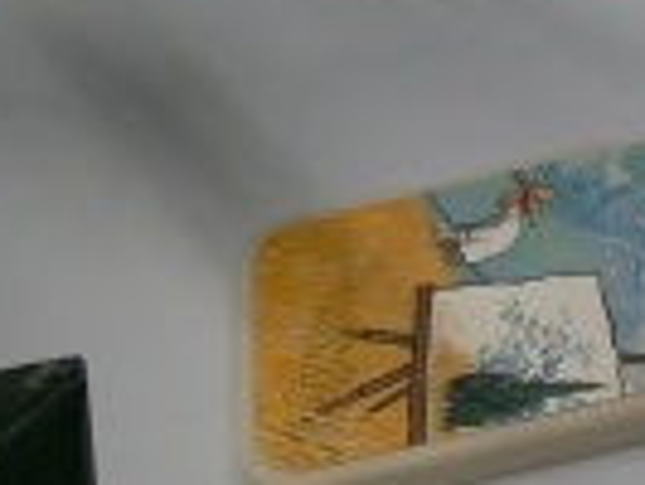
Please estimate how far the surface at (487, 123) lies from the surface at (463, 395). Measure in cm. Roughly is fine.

It comes to 10 centimetres.

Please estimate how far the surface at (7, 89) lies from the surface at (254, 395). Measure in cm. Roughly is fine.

It comes to 19 centimetres.

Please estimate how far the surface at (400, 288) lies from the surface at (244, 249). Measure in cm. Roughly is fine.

It comes to 6 centimetres.

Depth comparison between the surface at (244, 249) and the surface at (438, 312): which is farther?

The surface at (244, 249).

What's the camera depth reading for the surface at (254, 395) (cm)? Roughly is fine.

It's roughly 22 centimetres from the lens.

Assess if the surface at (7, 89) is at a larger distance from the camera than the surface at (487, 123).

Yes.

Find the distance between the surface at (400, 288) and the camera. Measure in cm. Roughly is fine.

23 centimetres or so.

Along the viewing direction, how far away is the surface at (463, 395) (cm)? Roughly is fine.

21 centimetres, roughly.

